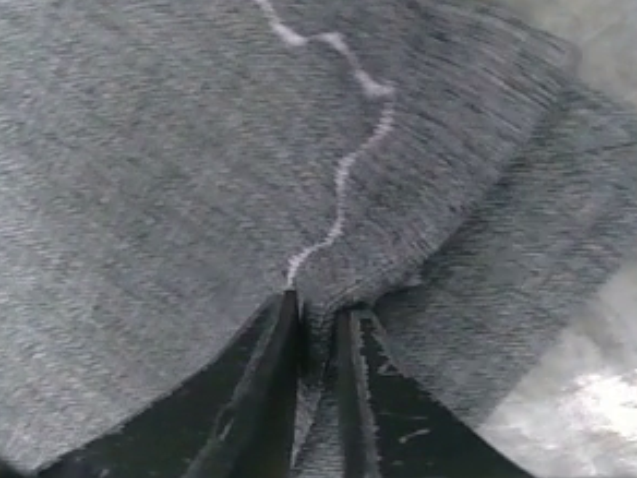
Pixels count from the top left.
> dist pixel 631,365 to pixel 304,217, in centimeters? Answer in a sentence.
The real-world distance between pixel 631,365 and pixel 304,217 is approximately 6.5 centimeters.
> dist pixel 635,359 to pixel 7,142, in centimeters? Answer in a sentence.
The real-world distance between pixel 635,359 and pixel 7,142 is approximately 12.7 centimeters.
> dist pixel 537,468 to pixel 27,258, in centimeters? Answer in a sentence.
The real-world distance between pixel 537,468 and pixel 27,258 is approximately 11.1 centimeters.
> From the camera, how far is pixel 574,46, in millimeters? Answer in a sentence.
From where the picture was taken, pixel 574,46 is about 137 millimeters away.
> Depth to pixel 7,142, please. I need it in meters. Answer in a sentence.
The estimated depth of pixel 7,142 from the camera is 0.172 meters.
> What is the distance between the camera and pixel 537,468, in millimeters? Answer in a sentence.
In this image, the depth of pixel 537,468 is roughly 162 millimeters.
